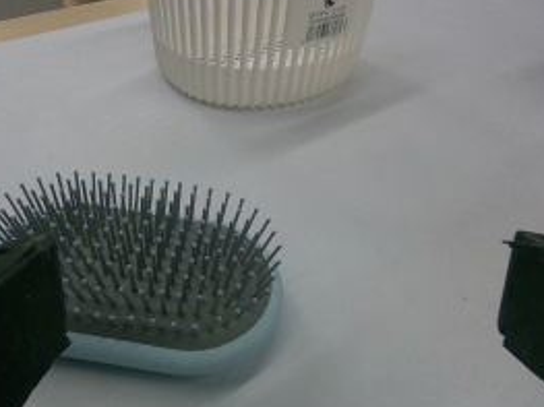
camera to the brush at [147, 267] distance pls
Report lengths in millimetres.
It's about 170mm away.
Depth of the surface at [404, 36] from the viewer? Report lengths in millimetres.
Its depth is about 415mm.
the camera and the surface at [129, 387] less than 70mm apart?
no
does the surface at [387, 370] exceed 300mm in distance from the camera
no
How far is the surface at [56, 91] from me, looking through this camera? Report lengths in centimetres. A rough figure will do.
About 30cm.
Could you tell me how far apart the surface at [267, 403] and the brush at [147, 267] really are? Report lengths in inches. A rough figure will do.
Roughly 3in in a straight line.
